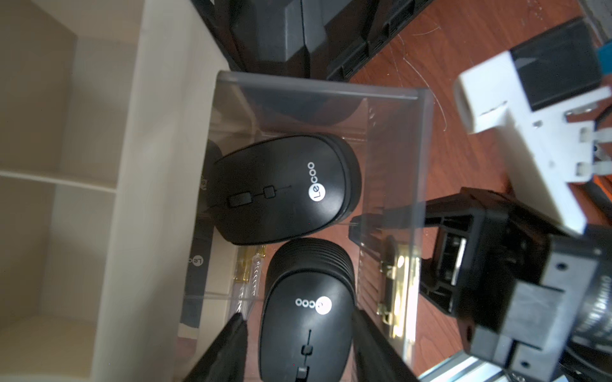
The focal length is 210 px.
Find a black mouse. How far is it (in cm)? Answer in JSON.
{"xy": [285, 186], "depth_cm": 12.6}
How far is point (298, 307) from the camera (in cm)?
12.2
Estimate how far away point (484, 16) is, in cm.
30.9
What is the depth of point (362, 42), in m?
0.203
